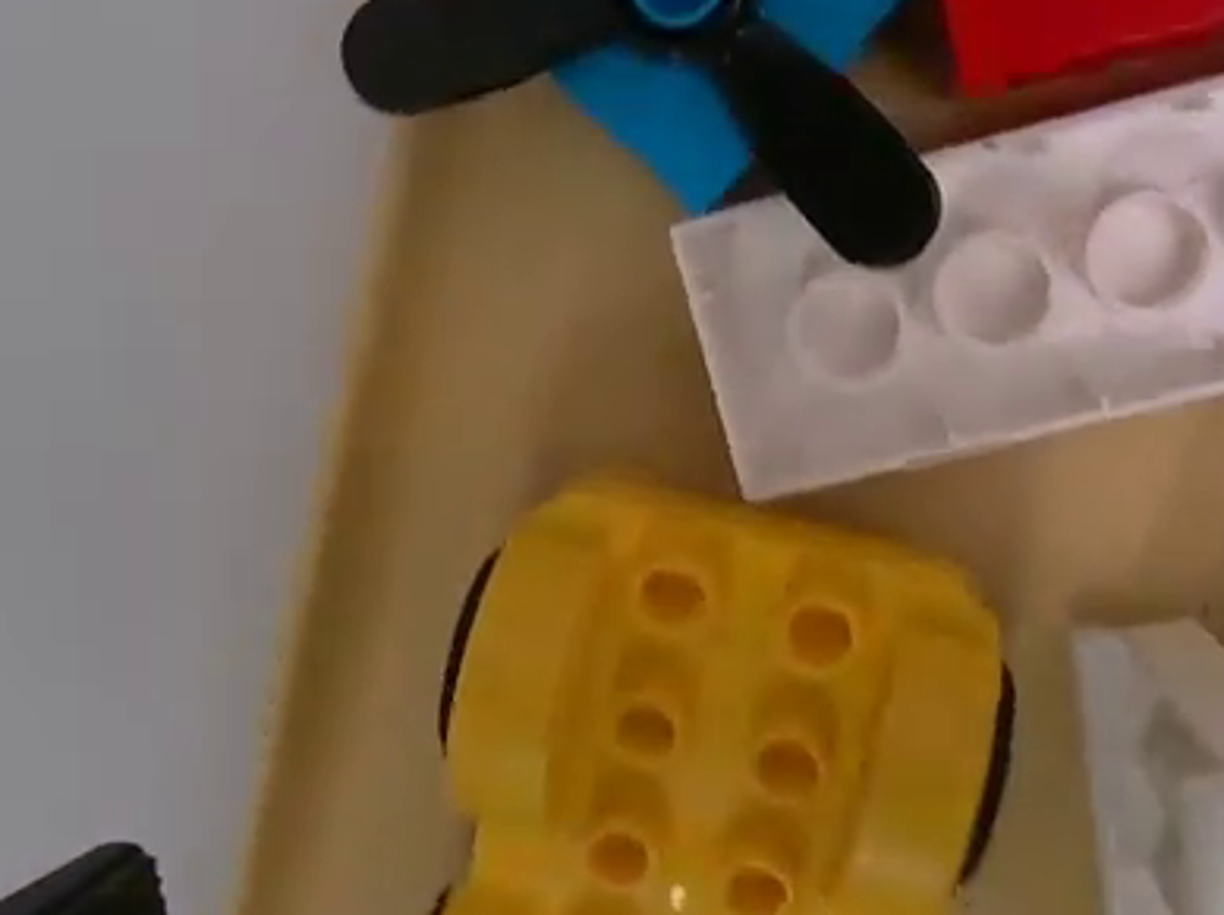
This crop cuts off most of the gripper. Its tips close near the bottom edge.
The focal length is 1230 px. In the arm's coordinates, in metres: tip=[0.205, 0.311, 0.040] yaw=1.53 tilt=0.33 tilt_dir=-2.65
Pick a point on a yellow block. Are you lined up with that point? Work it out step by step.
Yellow block: at (722, 734)
Where the gripper would land: (801, 710)
Offset right in the picture ≈ -0.009 m
Offset up in the picture ≈ -0.003 m
Picture right, in the arm's axes = (cos(yaw), sin(yaw)) = (cos(1.53), sin(1.53)) = (0.041, 0.999)
Picture up, in the arm's axes = (-sin(yaw), cos(yaw)) = (-0.999, 0.041)
Move = offset right × picture right + offset up × picture up = -0.009 × (0.041, 0.999) + (-0.003) × (-0.999, 0.041) = (0.003, -0.009) m
Target = tip + move = (0.205, 0.311) + (0.003, -0.009) = (0.208, 0.302) m
Distance to move = √(0.003² + (-0.009)²) = 0.009 m
Lined up (within 0.02 m)? 0.009 < 0.02, so yes
